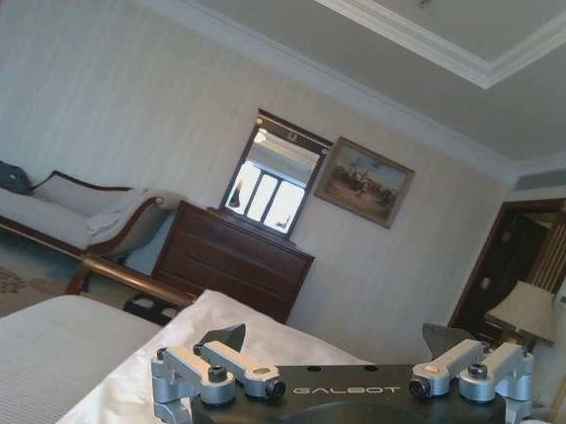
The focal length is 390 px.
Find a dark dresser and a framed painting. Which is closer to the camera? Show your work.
Dark dresser: pixel (232, 261), depth ≈ 316.1 cm
Framed painting: pixel (364, 182), depth ≈ 370.6 cm
Compare the depths: 316.1 < 370.6
Closer: dark dresser
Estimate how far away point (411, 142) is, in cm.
373.7
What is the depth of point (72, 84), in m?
3.365
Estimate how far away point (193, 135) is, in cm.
350.9
